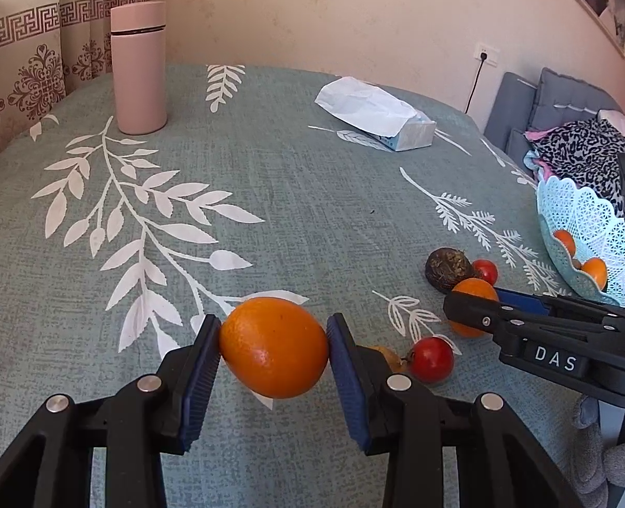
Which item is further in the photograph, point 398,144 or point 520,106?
point 520,106

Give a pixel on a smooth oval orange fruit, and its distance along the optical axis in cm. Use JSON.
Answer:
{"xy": [273, 347], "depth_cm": 10.2}

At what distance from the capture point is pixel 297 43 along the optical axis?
104.7 centimetres

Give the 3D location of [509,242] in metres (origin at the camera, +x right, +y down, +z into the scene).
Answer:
(0.224, -0.011, 0.313)

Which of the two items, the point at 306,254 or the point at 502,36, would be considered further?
the point at 502,36

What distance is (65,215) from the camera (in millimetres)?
202

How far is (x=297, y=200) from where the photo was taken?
0.282 meters

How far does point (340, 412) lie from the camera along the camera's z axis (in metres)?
0.157

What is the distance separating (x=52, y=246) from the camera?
179mm

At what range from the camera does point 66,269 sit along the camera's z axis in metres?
0.173

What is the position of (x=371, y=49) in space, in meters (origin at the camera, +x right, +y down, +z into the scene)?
(0.271, -0.841, 1.125)

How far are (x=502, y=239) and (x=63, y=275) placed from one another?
408 millimetres

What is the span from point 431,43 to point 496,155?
1008 millimetres

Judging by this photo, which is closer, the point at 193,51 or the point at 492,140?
the point at 193,51

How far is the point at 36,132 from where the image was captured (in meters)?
0.270

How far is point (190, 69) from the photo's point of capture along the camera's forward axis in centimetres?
45.0

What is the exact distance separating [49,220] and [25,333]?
105 mm

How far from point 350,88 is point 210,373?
389 mm
